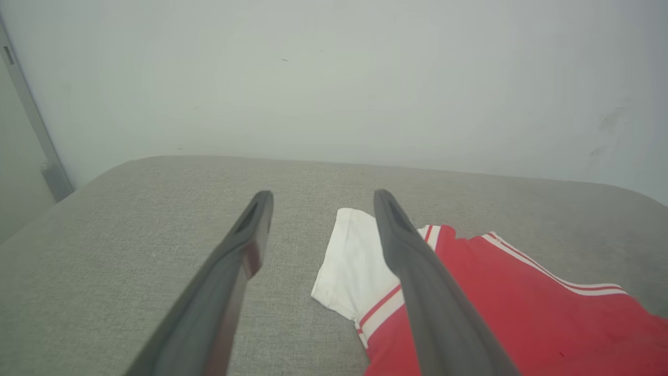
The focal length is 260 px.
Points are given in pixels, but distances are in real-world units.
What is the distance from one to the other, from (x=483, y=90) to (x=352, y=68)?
313 mm

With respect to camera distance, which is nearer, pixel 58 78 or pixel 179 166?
pixel 179 166

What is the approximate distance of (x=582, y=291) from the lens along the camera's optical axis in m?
0.25

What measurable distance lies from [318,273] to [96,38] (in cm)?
67.9

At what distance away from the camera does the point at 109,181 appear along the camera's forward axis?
38.6 cm

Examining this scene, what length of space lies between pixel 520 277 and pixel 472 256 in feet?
0.15

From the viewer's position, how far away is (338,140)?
0.64 meters

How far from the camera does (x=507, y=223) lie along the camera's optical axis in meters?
0.34

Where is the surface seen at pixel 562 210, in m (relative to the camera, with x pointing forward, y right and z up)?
(0.389, 0.366, -0.050)

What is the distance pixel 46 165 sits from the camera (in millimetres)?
625

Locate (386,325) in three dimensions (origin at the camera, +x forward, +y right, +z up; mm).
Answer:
(200, 44, -116)

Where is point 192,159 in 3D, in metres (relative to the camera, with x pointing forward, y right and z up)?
(0.466, -0.254, 0.036)

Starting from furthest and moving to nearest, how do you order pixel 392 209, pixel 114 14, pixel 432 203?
pixel 114 14 > pixel 432 203 > pixel 392 209

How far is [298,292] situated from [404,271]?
18.4 centimetres

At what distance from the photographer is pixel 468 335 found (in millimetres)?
52

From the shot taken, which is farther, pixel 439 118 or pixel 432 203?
pixel 439 118

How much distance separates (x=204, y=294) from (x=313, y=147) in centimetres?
59.9

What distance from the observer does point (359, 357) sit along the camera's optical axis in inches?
7.59

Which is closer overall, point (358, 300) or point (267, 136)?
point (358, 300)

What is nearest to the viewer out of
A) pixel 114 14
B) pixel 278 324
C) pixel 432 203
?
pixel 278 324

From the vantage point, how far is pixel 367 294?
232 mm

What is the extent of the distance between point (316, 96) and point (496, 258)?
0.47 metres

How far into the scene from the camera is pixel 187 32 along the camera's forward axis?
20.47 inches
